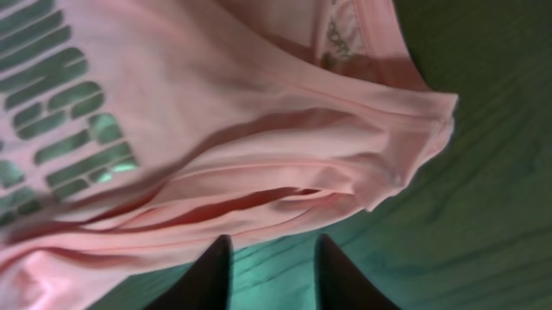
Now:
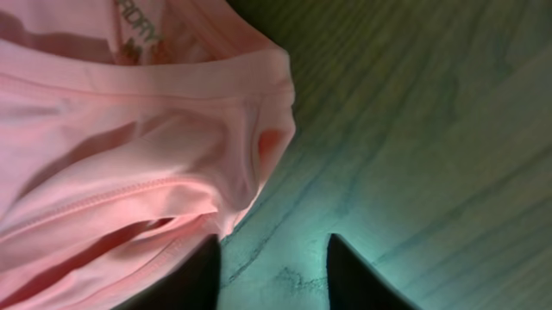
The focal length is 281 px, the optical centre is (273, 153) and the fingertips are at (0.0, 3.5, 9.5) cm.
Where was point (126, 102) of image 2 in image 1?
[313, 96]
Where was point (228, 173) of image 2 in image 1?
[384, 167]
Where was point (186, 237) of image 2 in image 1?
[323, 207]
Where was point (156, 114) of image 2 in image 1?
[332, 110]
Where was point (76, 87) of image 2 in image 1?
[285, 76]
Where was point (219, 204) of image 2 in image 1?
[358, 188]
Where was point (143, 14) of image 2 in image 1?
[341, 37]
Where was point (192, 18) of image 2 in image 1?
[377, 53]
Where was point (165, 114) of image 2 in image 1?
[340, 112]
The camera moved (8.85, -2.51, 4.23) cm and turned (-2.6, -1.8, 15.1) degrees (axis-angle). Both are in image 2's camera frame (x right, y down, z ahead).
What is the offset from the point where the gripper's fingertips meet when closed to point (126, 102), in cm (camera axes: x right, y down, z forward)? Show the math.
In image 1: (313, 96)
Lens distortion: small
With the camera's turn undone = (313, 96) rotated by (2.6, 1.8, -15.1) degrees = (304, 73)
Parallax in x = 304 - 126 = 178 px
Pixels from centre = 304 - 273 = 31 px
Depth = (focal length × move right - pixels from centre × move ahead) / parallax = (281 × 8.85 - 31 × 4.23) / 178 = (2486.85 - 131.13) / 178 = 2355.72 / 178 = 13.2 cm
Right of the camera = (x - centre x) × depth / focal length = (126 - 273) × 13.2 / 281 = -6.9 cm
Down from the camera = (y - centre y) × depth / focal length = (102 - 153) × 13.2 / 281 = -2.4 cm
Offset = (right, down, depth) - fingertips = (-6.9, -2.4, 13.2) - (0.0, 3.5, 9.5) = (-6.9, -5.9, 3.7) cm
If I closed now, would that point be between the fingertips? no
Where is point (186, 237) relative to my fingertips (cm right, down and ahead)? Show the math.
In image 1: (323, 207)
Lens distortion: small
With the camera's turn undone = (323, 207) rotated by (2.6, 1.8, -15.1) degrees = (342, 178)
Parallax in x = 342 - 186 = 156 px
Pixels from centre = 342 - 273 = 69 px
Depth = (focal length × move right - pixels from centre × move ahead) / parallax = (281 × 8.85 - 69 × 4.23) / 156 = (2486.85 - 291.87) / 156 = 2194.98 / 156 = 14.1 cm
Right of the camera = (x - centre x) × depth / focal length = (186 - 273) × 14.1 / 281 = -4.4 cm
Down from the camera = (y - centre y) × depth / focal length = (237 - 153) × 14.1 / 281 = 4.2 cm
Offset = (right, down, depth) - fingertips = (-4.4, 4.2, 14.1) - (0.0, 3.5, 9.5) = (-4.4, 0.7, 4.6) cm
If I closed now, would that point be between the fingertips? no
